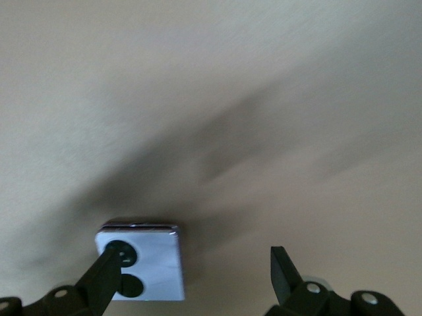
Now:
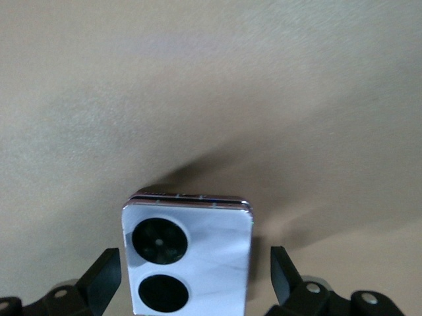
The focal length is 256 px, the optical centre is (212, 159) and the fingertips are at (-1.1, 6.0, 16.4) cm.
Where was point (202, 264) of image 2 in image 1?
[149, 266]
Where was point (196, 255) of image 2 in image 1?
[144, 261]
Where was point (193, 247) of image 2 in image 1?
[142, 256]
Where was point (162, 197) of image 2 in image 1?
[121, 225]
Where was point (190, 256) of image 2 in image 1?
[140, 261]
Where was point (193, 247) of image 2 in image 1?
[142, 256]
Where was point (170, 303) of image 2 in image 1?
[133, 291]
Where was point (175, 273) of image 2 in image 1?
[133, 272]
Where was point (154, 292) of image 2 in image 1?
[122, 285]
